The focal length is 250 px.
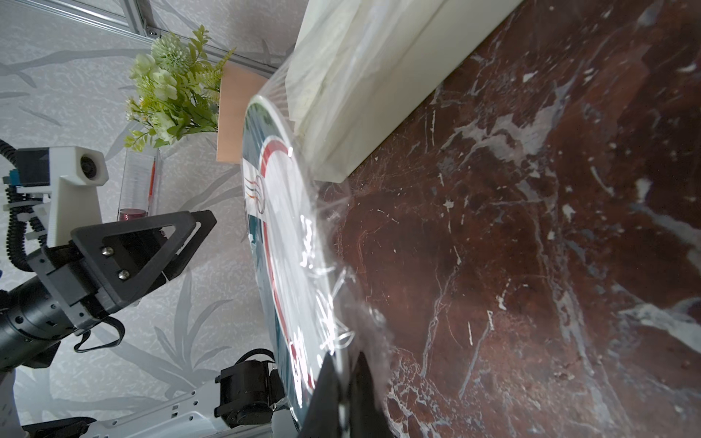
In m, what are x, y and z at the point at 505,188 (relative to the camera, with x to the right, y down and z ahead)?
(0.114, -0.021, 0.172)

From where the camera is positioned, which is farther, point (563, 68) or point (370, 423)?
point (563, 68)

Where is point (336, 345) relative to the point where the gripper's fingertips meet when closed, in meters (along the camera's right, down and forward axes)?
(-0.003, -0.012, -0.013)

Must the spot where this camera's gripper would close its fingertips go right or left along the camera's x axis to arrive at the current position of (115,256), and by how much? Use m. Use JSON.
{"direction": "left", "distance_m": 0.182}

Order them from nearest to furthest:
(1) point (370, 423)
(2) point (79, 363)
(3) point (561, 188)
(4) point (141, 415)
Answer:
(1) point (370, 423) < (3) point (561, 188) < (4) point (141, 415) < (2) point (79, 363)

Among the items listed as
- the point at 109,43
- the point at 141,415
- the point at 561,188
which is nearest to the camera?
the point at 561,188

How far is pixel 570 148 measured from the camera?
141mm

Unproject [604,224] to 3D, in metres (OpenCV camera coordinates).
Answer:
(0.135, 0.002, 0.127)

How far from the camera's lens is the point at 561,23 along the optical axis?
148mm

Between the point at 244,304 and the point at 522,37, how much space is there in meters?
0.79

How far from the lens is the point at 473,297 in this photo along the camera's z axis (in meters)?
0.19

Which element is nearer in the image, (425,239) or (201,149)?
(425,239)

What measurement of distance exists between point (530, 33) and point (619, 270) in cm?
14.5

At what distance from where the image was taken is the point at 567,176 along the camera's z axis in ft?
0.46

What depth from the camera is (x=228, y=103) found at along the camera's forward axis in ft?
1.50

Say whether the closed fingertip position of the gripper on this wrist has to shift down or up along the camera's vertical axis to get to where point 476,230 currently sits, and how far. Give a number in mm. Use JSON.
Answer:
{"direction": "up", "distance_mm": 44}

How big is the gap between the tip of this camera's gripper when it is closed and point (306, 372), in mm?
57

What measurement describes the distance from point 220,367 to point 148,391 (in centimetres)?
16.6

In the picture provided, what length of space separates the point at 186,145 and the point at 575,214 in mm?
826

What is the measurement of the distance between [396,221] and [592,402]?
18.4 cm

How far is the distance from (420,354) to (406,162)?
179mm

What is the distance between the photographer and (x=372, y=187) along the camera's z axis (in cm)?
31.8

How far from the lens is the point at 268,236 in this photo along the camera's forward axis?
0.584 ft

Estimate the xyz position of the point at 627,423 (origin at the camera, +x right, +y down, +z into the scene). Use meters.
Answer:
(0.135, 0.090, 0.117)

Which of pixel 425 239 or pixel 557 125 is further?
pixel 425 239

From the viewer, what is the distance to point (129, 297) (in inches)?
7.67

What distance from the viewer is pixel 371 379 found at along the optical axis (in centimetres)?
7.8
